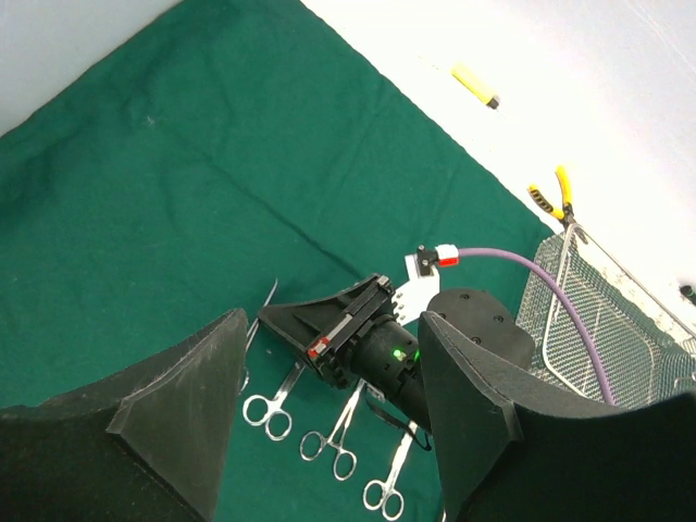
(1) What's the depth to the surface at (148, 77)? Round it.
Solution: ~45 cm.
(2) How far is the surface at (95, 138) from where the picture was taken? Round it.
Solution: ~41 cm.
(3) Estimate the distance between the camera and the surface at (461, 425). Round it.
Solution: ~9 cm.
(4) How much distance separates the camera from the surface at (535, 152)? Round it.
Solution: ~75 cm.
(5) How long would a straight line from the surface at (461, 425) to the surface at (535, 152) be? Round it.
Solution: ~76 cm.
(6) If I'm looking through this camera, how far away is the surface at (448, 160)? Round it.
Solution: ~63 cm.
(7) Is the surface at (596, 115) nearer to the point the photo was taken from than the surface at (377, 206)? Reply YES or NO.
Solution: NO.
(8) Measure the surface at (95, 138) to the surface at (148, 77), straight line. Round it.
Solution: ~9 cm.
